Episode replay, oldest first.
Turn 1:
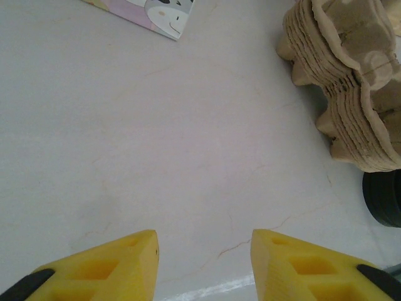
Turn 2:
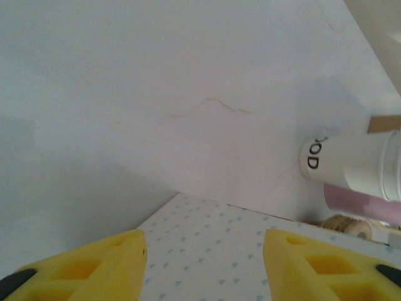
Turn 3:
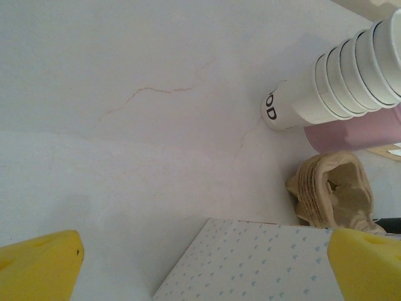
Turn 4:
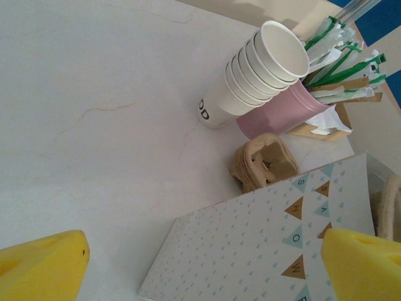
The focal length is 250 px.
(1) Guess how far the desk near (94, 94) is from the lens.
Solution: 36.9 centimeters
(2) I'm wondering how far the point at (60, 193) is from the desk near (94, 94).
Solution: 15.4 centimeters
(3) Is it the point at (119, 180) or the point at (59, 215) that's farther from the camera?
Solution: the point at (119, 180)
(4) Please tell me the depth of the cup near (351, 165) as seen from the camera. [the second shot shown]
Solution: 30.4 centimeters
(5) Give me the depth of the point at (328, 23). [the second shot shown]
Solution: 40.2 centimeters
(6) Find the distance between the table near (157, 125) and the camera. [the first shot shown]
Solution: 24.0 centimeters
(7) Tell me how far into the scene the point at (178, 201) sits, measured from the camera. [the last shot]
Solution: 37.3 centimeters
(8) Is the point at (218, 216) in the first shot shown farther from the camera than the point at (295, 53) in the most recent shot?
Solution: no
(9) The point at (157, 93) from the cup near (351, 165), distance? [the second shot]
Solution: 25.1 centimeters
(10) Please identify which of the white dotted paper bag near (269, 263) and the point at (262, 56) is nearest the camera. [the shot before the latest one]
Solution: the white dotted paper bag near (269, 263)
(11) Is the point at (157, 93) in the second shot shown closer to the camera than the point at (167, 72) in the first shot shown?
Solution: yes
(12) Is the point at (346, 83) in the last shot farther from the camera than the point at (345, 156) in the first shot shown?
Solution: yes
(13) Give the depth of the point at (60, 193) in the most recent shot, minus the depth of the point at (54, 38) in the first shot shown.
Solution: 7.5 centimeters
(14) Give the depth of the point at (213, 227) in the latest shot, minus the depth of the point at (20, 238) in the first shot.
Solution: 6.0 centimeters
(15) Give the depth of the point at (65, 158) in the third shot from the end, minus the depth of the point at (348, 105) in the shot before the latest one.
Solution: -9.1 centimeters
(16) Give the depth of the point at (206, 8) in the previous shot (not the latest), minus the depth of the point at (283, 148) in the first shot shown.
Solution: 8.3 centimeters
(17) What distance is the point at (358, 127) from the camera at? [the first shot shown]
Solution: 24.8 centimeters
